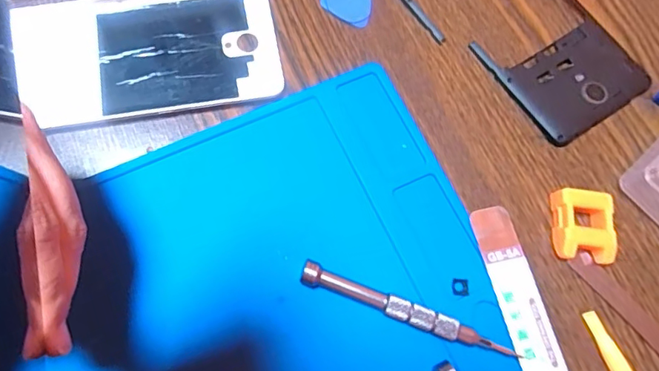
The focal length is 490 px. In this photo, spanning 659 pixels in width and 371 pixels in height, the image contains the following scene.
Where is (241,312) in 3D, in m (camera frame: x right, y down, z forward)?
(-0.044, 0.060, 0.236)

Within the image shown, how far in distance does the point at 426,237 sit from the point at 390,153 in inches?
1.82

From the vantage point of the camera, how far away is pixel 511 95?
0.945 ft

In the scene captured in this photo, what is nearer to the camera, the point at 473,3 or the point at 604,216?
the point at 604,216

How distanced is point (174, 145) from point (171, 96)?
30mm

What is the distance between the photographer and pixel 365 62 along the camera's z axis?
279 mm

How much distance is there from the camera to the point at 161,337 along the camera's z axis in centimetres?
22.5

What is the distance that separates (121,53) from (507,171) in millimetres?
220

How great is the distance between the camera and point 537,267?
266 millimetres

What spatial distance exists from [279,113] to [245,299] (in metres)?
0.098

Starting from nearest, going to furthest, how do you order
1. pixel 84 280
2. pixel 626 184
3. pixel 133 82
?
pixel 84 280
pixel 133 82
pixel 626 184

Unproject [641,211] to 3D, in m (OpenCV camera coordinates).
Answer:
(0.156, 0.012, 0.280)

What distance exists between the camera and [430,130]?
27.6cm

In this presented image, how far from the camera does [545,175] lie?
28.0 cm

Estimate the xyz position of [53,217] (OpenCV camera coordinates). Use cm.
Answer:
(-9.6, 1.1, 15.8)

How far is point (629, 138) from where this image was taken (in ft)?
0.960

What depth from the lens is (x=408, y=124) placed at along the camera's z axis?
273 millimetres

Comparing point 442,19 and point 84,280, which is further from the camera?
point 442,19

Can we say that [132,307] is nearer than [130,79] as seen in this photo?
Yes

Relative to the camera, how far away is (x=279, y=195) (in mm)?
255

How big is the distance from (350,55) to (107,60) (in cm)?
13.8

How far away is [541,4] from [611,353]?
192 millimetres

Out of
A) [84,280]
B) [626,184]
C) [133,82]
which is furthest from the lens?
[626,184]
